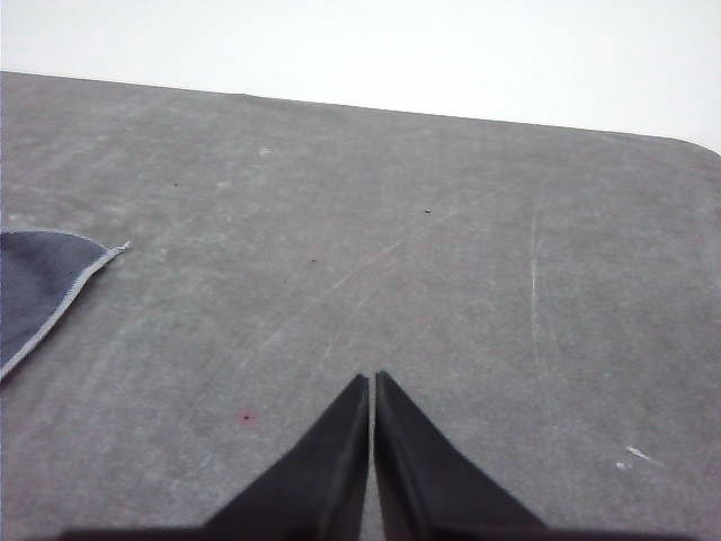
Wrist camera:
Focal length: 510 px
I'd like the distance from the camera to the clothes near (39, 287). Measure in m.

Looks like 0.317 m.

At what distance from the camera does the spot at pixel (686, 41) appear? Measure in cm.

Roughly 61.5 cm.

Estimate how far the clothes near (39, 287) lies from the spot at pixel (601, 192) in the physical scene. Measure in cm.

I'd say 49.2 cm.

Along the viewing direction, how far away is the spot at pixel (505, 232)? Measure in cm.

Somewhere near 43.2 cm.

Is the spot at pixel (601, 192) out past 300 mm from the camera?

Yep.

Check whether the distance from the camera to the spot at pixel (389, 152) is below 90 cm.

Yep.

